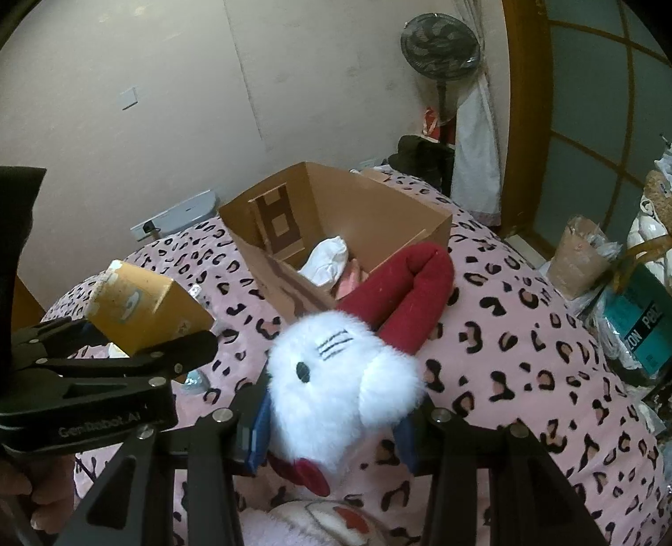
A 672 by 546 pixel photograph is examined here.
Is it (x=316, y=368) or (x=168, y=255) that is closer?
(x=316, y=368)

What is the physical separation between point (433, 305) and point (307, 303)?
162 mm

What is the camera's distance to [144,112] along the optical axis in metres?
0.853

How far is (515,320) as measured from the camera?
0.302 m

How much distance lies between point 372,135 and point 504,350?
4.274 ft

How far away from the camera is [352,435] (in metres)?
0.069

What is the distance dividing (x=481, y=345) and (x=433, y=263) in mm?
262

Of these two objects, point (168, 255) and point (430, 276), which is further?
point (168, 255)

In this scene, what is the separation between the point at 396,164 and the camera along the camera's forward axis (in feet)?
4.235

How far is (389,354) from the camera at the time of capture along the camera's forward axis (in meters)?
0.081

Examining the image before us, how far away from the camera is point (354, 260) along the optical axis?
0.406m

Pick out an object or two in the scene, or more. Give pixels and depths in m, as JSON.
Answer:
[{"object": "open brown cardboard box", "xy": [380, 211], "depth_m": 0.305}]

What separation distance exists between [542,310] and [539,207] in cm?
114.6

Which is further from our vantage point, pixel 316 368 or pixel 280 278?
pixel 280 278

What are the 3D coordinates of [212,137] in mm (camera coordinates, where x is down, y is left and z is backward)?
(-635, 563, -1062)

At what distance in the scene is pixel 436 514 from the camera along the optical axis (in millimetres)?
37

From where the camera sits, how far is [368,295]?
0.099m

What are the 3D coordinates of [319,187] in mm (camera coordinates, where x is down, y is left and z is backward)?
(-122, 22, -373)
